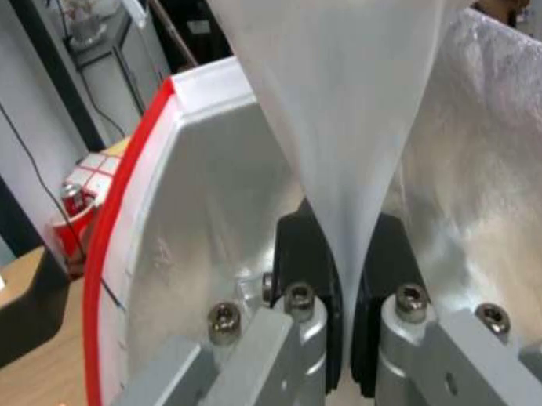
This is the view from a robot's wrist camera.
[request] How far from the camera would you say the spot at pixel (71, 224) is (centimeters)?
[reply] Approx. 99.2 centimeters
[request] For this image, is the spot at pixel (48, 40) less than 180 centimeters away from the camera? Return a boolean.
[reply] True
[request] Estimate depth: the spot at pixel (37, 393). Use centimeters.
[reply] Approx. 57.7 centimeters
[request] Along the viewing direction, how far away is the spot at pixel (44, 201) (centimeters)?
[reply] Approx. 100.4 centimeters
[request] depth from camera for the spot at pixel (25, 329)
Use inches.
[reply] Approx. 24.4 inches
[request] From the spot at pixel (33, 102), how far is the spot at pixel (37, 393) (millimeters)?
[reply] Approx. 694 millimeters
